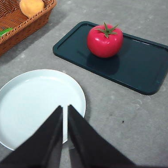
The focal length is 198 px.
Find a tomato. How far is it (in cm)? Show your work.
Position in the image: (104, 40)
Opposite edges: (89, 32), (120, 48)
Size in pixels = sqrt((120 - 89)**2 + (48 - 32)**2) = 35 px
Actual size ~ 7.8 cm
Depth = focal length * actual size / size in pixels = 198 * 7.8 / 35 = 44.1 cm
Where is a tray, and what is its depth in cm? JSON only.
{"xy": [140, 65], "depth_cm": 45.2}
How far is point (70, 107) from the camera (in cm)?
11.8
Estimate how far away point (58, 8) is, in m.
0.666
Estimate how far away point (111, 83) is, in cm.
42.8
